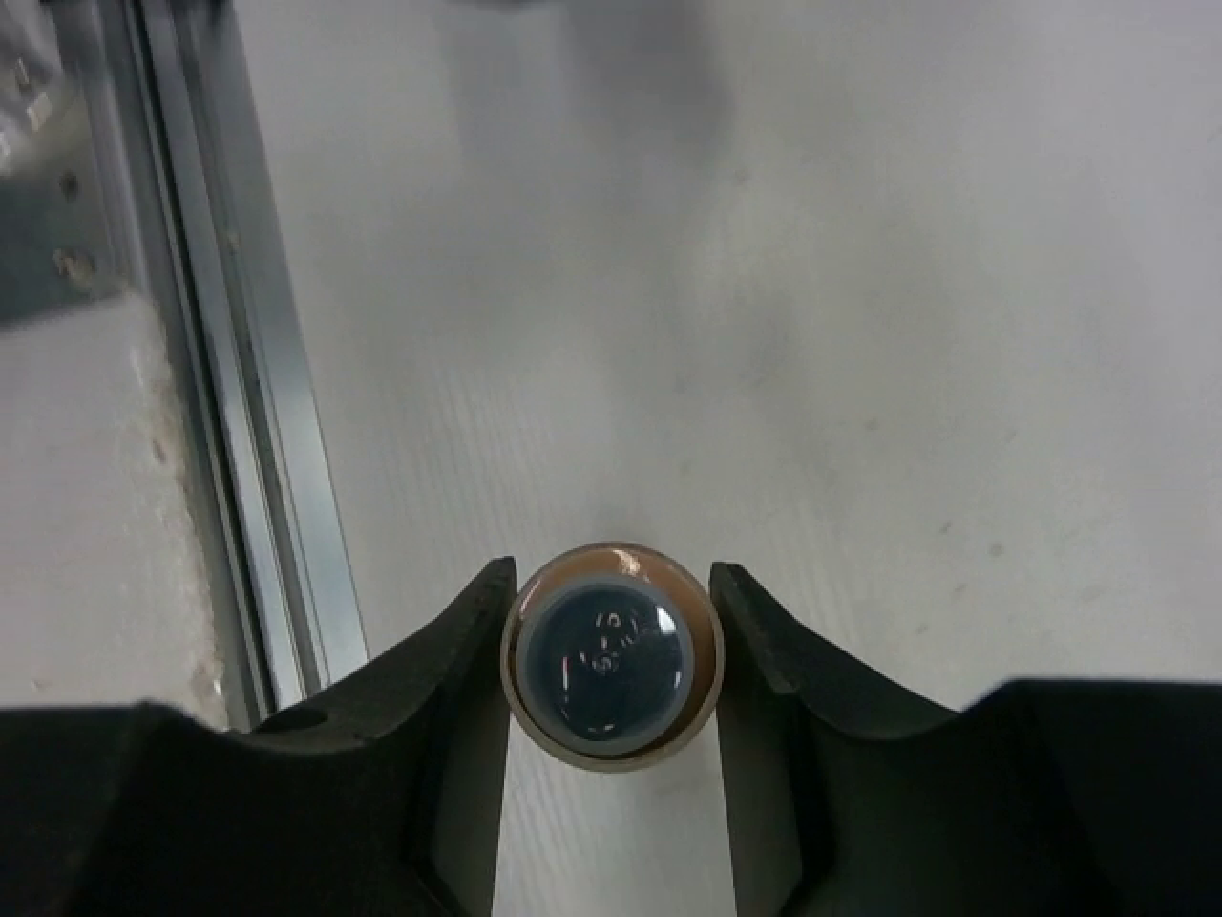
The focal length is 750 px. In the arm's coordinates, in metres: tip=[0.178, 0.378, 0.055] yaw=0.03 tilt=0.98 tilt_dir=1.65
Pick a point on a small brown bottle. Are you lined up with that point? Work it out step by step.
Small brown bottle: at (611, 660)
Where the gripper would land if it went straight down: (610, 581)
Gap right in the picture ~ 0.004 m
Gap up in the picture ~ -0.010 m
Picture right, in the arm's axes = (cos(yaw), sin(yaw)) = (cos(0.03), sin(0.03)) = (1.000, 0.030)
Picture up, in the arm's axes = (-sin(yaw), cos(yaw)) = (-0.030, 1.000)
Move = gap right * picture right + gap up * picture up = 0.004 * (1.000, 0.030) + (-0.010) * (-0.030, 1.000) = (0.004, -0.010) m
Target = tip + move = (0.178, 0.378) + (0.004, -0.010) = (0.182, 0.368) m
Length of the move = sqrt(0.004**2 + (-0.010)**2) = 0.011 m
Lined up (within 0.02 m)? 0.011 < 0.02, so yes
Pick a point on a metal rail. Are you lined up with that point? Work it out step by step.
Metal rail: at (231, 383)
Where the gripper would land if it went straight down: (610, 581)
Gap right in the picture ~ -0.126 m
Gap up in the picture ~ 0.063 m
Picture right, in the arm's axes = (cos(yaw), sin(yaw)) = (cos(0.03), sin(0.03)) = (1.000, 0.030)
Picture up, in the arm's axes = (-sin(yaw), cos(yaw)) = (-0.030, 1.000)
Move = gap right * picture right + gap up * picture up = -0.126 * (1.000, 0.030) + 0.063 * (-0.030, 1.000) = (-0.128, 0.059) m
Target = tip + move = (0.178, 0.378) + (-0.128, 0.059) = (0.050, 0.437) m
Length of the move = sqrt((-0.128)**2 + 0.059**2) = 0.141 m
Lined up (within 0.02 m)? 0.141 >= 0.02, so no
